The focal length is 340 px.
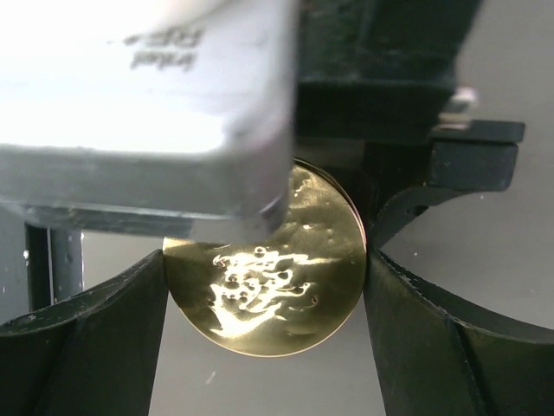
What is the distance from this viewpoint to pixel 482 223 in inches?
7.22

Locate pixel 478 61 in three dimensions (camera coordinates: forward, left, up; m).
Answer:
(0.173, -0.104, 0.077)

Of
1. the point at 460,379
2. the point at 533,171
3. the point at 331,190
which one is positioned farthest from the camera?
the point at 533,171

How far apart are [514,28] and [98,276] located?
0.920ft

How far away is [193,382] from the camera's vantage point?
0.739 ft

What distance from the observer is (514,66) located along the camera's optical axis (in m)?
0.170

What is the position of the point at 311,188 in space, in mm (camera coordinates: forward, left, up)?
(129, -13, 8)

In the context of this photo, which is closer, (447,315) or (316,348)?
(447,315)

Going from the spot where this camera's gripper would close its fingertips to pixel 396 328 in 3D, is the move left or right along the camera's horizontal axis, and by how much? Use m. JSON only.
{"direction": "right", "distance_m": 0.041}

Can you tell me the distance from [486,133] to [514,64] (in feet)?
0.411

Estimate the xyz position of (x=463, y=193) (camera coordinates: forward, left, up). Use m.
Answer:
(0.101, -0.056, 0.005)

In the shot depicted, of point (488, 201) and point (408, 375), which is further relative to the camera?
point (488, 201)

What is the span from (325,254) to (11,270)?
229 millimetres

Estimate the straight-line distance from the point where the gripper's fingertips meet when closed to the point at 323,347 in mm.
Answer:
92

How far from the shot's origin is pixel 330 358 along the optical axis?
0.681 feet

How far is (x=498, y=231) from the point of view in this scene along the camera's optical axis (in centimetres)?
18.3

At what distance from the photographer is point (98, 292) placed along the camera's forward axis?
0.094 metres

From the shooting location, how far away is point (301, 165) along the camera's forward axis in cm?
12.9

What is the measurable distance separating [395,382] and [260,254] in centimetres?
6.3

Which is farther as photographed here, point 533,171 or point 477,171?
point 533,171

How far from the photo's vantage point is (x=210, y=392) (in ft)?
0.735

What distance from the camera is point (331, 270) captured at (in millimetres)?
131

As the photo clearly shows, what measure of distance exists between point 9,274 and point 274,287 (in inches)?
8.35

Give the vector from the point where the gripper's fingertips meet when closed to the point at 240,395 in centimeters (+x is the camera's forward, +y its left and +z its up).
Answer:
(7.2, 2.0, -10.1)

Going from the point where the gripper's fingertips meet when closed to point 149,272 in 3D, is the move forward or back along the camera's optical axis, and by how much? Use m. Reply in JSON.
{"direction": "back", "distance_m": 0.032}

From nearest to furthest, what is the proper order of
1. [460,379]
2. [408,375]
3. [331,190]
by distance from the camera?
[460,379] < [408,375] < [331,190]

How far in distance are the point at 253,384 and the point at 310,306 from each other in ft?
0.382
